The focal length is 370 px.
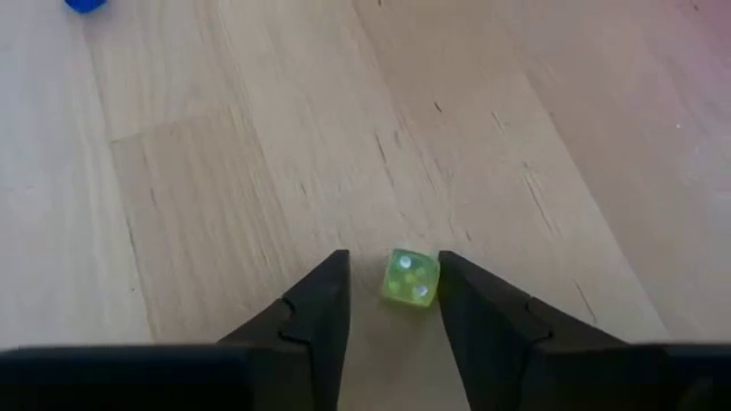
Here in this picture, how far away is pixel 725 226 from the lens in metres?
0.110

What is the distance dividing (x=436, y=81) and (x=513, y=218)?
0.051 m

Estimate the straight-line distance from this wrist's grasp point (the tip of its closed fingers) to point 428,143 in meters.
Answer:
0.040

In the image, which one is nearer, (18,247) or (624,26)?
(18,247)

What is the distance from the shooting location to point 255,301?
10.5 cm

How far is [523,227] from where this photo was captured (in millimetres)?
110

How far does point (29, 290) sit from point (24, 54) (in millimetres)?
82

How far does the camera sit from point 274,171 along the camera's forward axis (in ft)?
0.379

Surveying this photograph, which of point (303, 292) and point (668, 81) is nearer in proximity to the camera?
point (303, 292)

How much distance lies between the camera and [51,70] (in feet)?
0.412

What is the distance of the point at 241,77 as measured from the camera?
0.410 feet

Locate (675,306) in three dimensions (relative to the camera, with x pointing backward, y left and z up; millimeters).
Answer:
(-104, -88, -29)

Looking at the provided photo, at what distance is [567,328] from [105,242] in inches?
4.76

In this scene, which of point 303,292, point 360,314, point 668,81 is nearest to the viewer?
point 303,292

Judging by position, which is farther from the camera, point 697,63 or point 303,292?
point 697,63

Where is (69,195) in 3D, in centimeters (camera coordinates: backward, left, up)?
(-11.3, 9.1, 0.3)

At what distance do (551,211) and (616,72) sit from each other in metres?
0.057

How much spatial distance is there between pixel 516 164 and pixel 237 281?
0.091 m

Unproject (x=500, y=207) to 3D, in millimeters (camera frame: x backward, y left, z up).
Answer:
(-112, -42, -1)

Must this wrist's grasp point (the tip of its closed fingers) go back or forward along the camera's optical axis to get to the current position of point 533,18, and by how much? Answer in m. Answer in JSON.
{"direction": "forward", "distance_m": 0.022}

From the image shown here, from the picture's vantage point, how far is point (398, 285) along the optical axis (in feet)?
0.329

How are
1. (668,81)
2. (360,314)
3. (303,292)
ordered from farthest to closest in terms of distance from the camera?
(668,81) > (360,314) > (303,292)

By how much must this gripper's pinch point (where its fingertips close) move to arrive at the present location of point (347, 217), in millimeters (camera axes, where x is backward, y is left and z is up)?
(-2, 15, 15)

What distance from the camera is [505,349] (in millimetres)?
66

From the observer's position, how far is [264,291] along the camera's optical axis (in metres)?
0.105

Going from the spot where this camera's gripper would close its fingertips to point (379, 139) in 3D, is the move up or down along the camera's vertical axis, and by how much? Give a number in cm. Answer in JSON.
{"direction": "up", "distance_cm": 3.9}

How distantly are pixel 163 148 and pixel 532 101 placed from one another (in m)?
0.121
